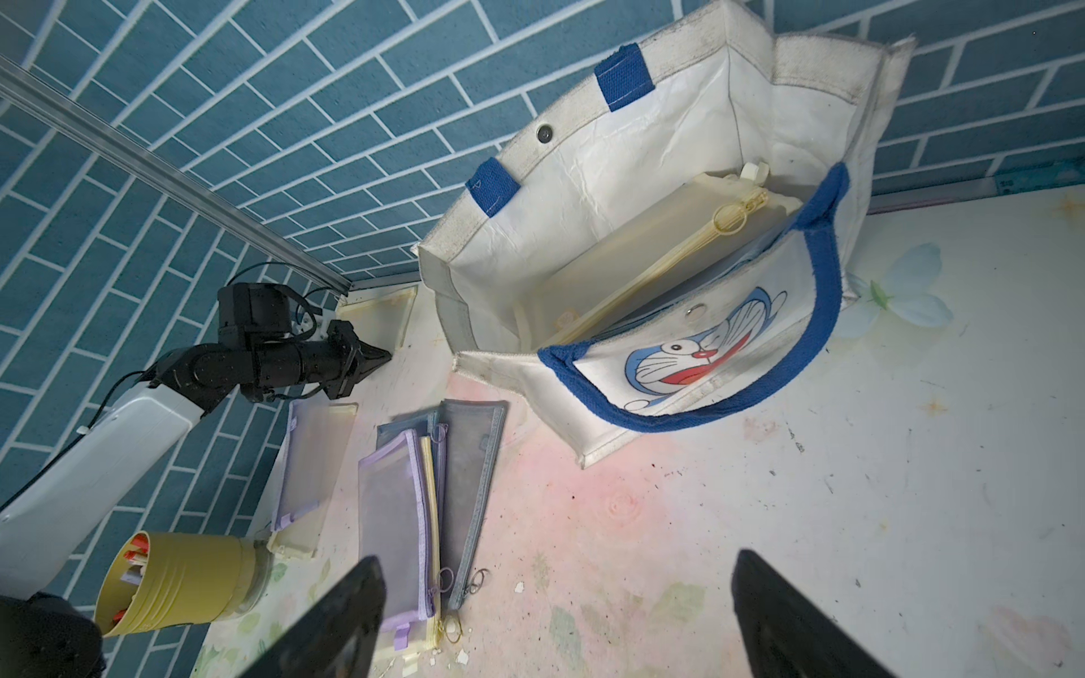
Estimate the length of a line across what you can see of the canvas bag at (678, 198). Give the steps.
Physical span ≈ 27.6 cm
Opposite edges: (579, 83), (814, 355)
Span in pixels = sqrt((814 - 579)^2 + (355 - 83)^2) = 359 px
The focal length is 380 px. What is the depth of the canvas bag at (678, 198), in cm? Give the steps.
Distance = focal length * physical span / span in pixels = 380 * 27.6 / 359 = 29.2 cm
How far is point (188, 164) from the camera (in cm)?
58.1
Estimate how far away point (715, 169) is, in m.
0.370
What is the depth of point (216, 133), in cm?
51.2
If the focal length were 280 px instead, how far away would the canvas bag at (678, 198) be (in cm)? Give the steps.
Distance = focal length * physical span / span in pixels = 280 * 27.6 / 359 = 21.5 cm
